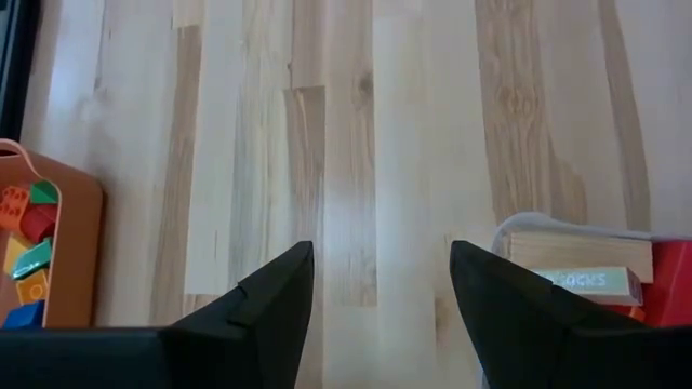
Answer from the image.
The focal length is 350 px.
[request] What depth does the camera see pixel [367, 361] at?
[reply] Approximately 10.6 inches
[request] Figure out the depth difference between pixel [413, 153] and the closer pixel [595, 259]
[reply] Approximately 3.3 inches
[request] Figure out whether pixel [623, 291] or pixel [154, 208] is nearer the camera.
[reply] Pixel [623, 291]
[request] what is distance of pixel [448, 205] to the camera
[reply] Approximately 10.8 inches
